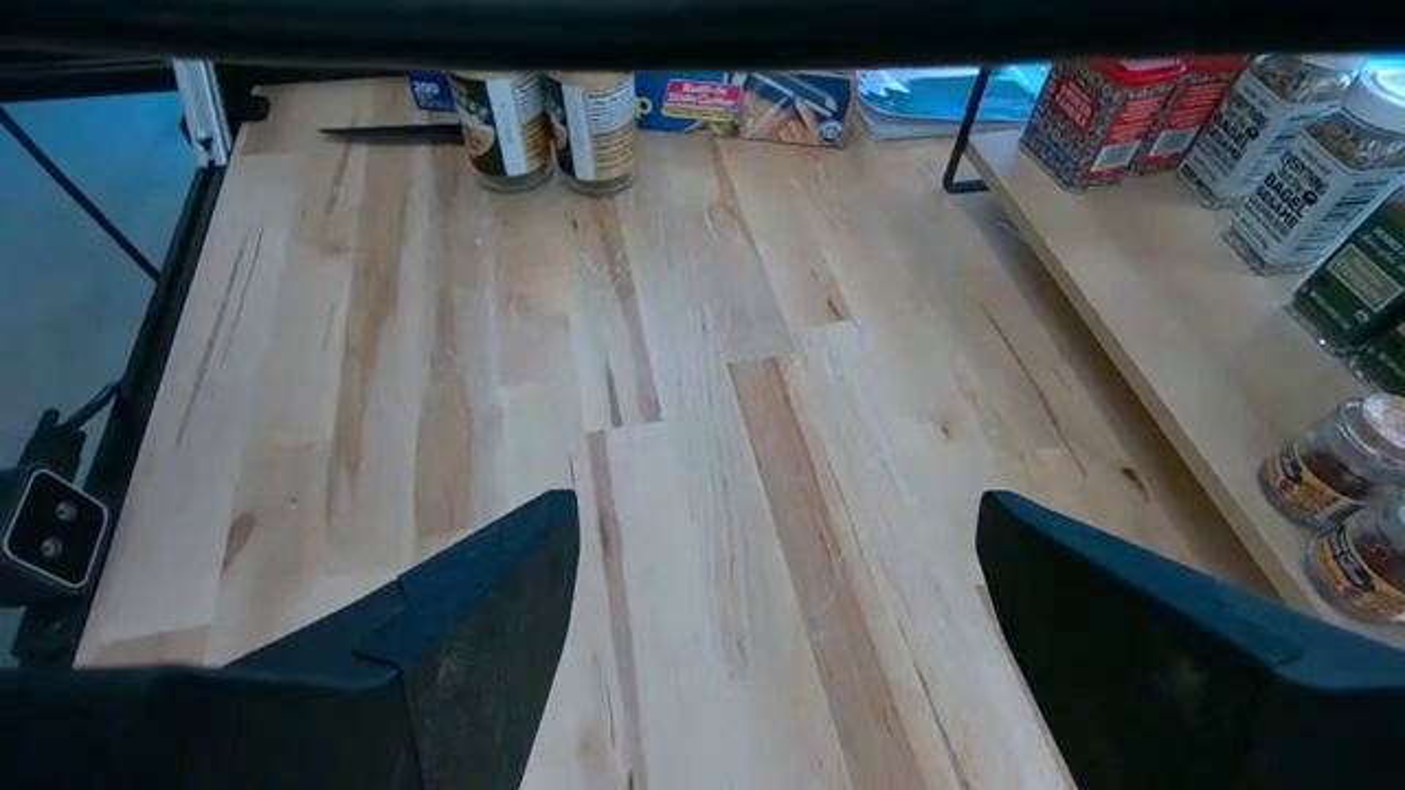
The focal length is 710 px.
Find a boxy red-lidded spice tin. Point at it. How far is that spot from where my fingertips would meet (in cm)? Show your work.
Where the fingertips would meet: pixel (785, 520), depth ≈ 10.9 cm
Boxy red-lidded spice tin: pixel (1105, 95), depth ≈ 42.3 cm
Forward = object depth − fingertip depth = 42.3 − 10.9 = 31.4 cm
Right of the fingertips ≈ 22.3 cm
Down from the fingertips ≈ -20.2 cm
Total distance = √(forward² + right² + down²) = √(31.4² + 22.3² + (-20.2)²) = 43.5 cm
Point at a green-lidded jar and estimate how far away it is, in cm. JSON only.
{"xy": [1349, 297], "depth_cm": 37.4}
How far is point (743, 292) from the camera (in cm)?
46.1
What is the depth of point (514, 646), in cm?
8.0
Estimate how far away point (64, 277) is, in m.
0.44
